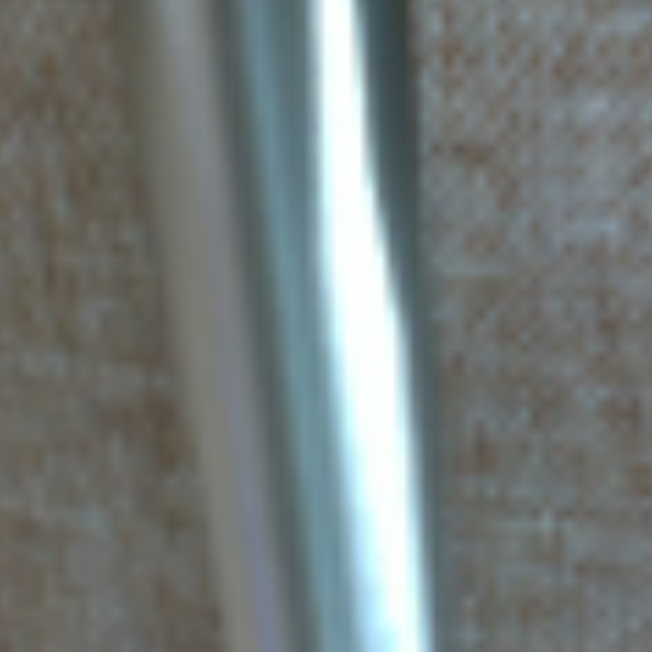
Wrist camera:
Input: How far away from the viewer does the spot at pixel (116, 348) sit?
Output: 0.127 meters
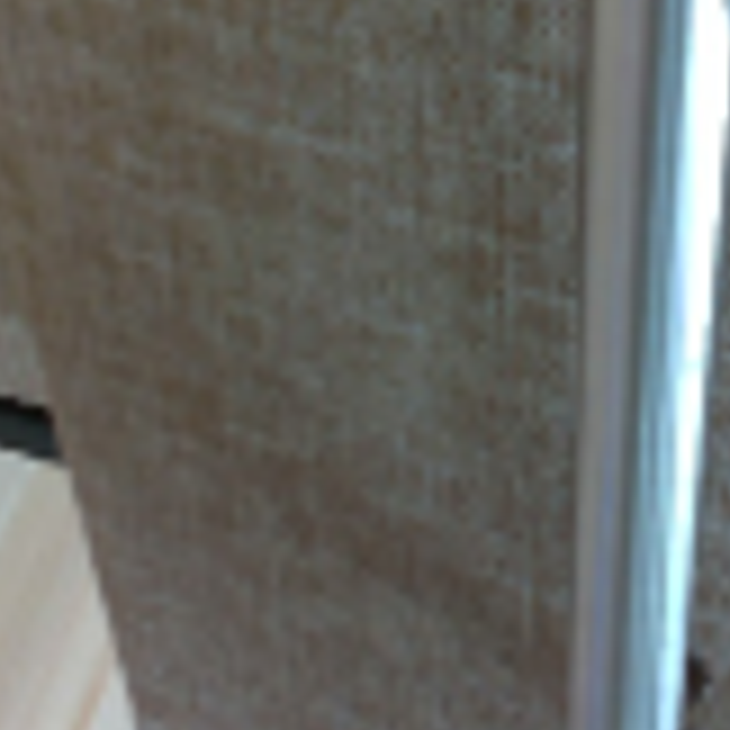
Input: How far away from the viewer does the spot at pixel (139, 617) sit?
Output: 0.223 meters
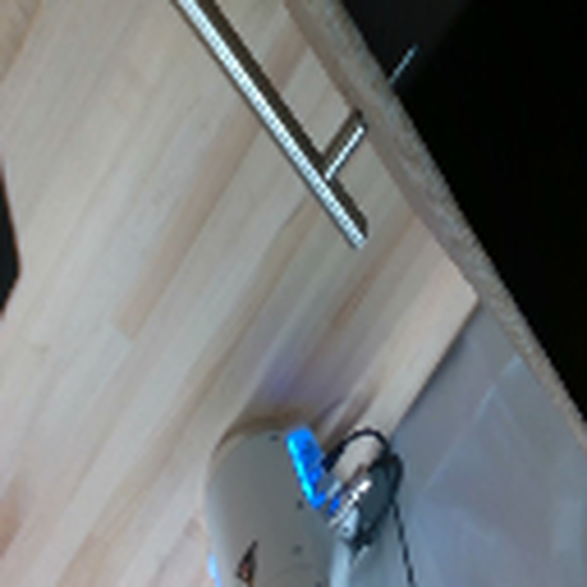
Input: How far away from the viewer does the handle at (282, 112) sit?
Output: 0.245 meters
